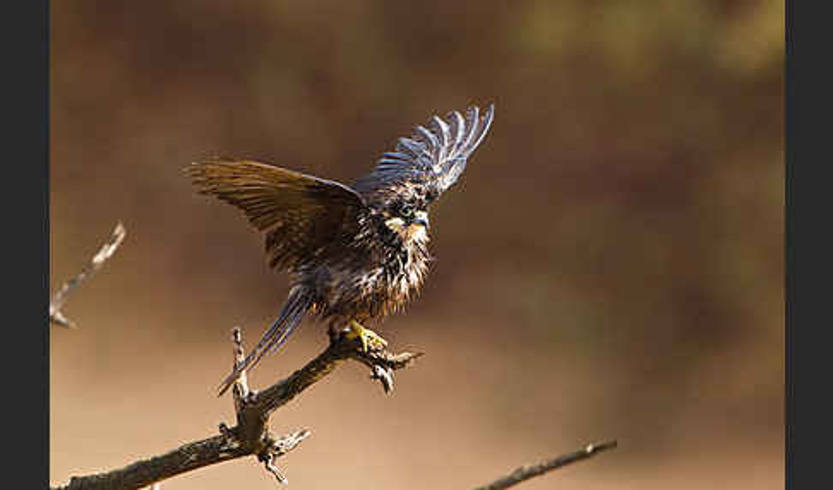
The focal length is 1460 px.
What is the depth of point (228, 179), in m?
1.693
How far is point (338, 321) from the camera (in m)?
1.749
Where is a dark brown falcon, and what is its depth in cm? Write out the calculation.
Position in the image: (348, 227)
Edge pixels: (221, 384), (492, 113)
Span in the image = sqrt((492 - 221)**2 + (384 - 113)**2) = 383 px
Actual span ~ 46.0 cm
Depth = focal length * actual span / span in the image = 1460 * 46.0 / 383 = 175.4 cm
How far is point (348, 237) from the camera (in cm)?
175.1
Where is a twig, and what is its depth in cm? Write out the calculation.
Position in the image: (83, 276)
Edge pixels: (50, 322), (124, 227)
Span in the image = sqrt((124 - 50)**2 + (322 - 227)**2) = 120 px
Actual span ~ 13.4 cm
Depth = focal length * actual span / span in the image = 1460 * 13.4 / 120 = 163.0 cm
